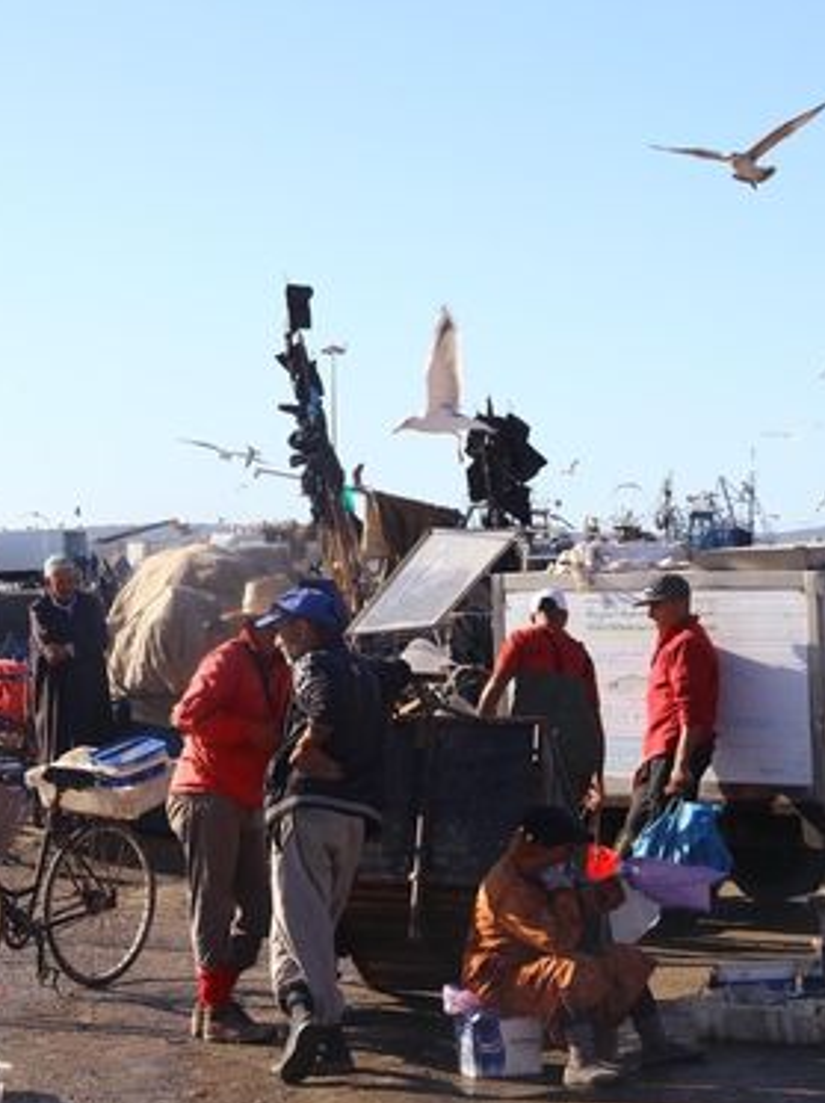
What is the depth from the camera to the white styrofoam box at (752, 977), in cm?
978.9
